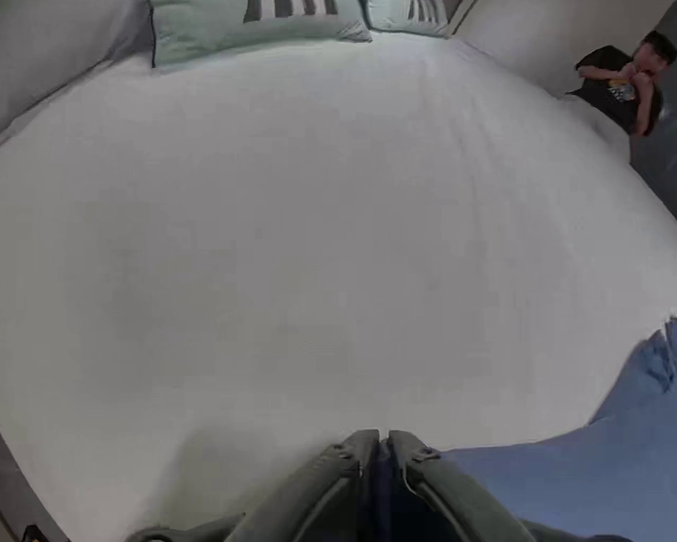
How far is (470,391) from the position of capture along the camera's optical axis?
16.0 cm

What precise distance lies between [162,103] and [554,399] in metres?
0.45

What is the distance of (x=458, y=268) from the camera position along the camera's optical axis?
212 mm

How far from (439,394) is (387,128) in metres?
0.27

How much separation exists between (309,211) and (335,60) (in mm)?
336

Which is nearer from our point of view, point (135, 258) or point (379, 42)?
point (135, 258)

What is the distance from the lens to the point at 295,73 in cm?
34.2

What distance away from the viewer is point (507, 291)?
0.21 meters

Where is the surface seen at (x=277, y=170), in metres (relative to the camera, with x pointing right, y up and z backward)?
(-0.049, 0.080, -0.232)

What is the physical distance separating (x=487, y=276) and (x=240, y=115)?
26.9 centimetres

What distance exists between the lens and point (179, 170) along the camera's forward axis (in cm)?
21.5

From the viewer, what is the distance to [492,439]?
5.65 inches

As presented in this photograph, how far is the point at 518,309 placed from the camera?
0.20 meters

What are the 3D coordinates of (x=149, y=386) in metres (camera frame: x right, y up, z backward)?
(-0.101, -0.055, -0.133)

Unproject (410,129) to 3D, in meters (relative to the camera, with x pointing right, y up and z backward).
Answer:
(0.075, 0.161, -0.314)

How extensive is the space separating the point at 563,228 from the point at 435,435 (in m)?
0.29

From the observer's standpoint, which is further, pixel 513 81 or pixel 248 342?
pixel 513 81

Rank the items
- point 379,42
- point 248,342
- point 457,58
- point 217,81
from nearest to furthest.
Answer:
1. point 248,342
2. point 217,81
3. point 379,42
4. point 457,58

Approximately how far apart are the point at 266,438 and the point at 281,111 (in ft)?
0.94

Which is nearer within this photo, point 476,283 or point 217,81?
point 476,283

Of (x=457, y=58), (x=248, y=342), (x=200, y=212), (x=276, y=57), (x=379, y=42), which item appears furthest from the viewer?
(x=457, y=58)

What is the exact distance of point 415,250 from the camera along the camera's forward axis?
21.3 cm

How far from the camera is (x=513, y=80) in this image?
733 millimetres
